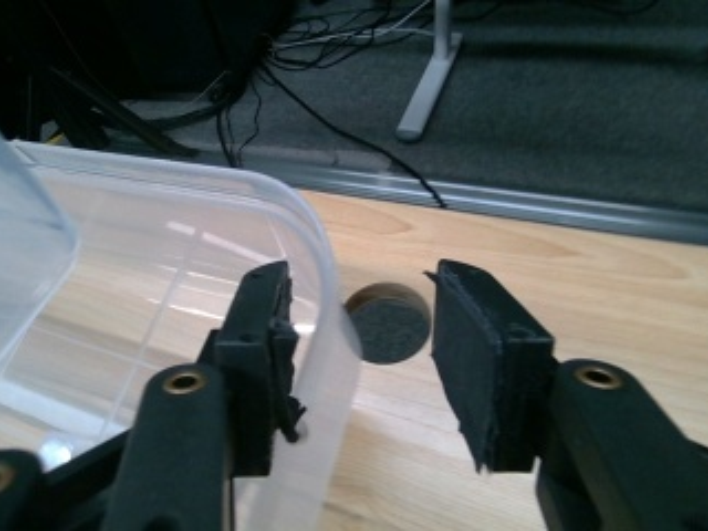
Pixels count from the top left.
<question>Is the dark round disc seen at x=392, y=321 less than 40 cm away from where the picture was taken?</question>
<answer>yes</answer>
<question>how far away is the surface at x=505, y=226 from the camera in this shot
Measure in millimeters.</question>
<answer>roughly 288 mm</answer>
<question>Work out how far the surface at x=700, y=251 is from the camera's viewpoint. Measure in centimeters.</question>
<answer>roughly 26.3 cm</answer>
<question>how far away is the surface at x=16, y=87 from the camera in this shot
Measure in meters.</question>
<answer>roughly 1.240 m</answer>
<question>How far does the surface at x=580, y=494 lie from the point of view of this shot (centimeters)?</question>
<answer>roughly 7.0 cm</answer>
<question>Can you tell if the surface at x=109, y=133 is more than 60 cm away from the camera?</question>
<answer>yes</answer>
